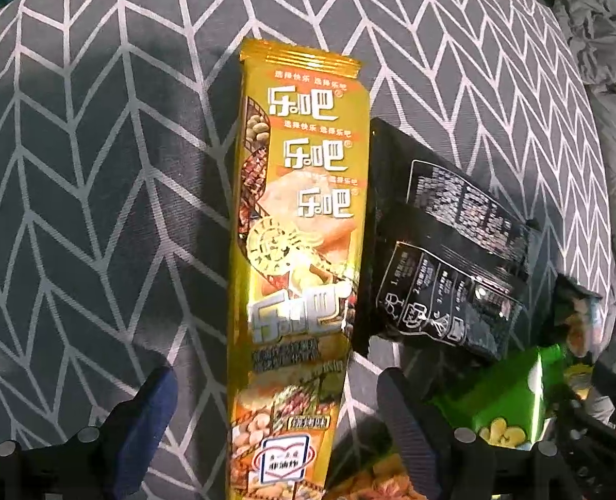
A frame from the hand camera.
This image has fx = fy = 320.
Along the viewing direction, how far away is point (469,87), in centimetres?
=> 12.8 cm
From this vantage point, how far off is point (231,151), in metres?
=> 0.100 m
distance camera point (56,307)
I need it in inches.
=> 3.3 in
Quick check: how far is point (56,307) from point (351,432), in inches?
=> 5.2 in
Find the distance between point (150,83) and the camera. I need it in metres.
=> 0.090 m
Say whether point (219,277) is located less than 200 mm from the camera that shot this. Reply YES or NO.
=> YES
